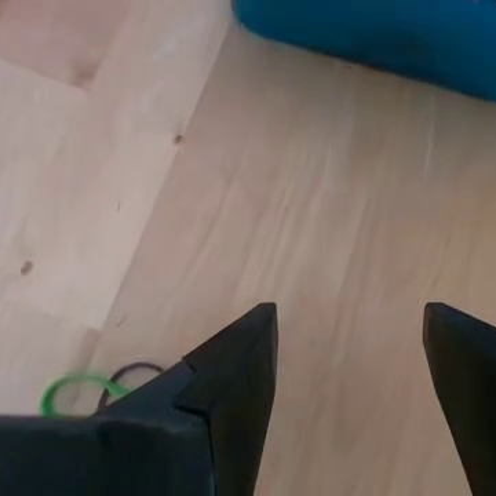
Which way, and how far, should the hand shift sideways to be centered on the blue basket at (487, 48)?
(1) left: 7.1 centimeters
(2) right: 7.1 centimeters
(2) right: 7.1 centimeters
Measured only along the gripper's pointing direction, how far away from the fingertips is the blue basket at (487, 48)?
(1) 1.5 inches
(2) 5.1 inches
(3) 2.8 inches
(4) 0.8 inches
(2) 5.1 inches
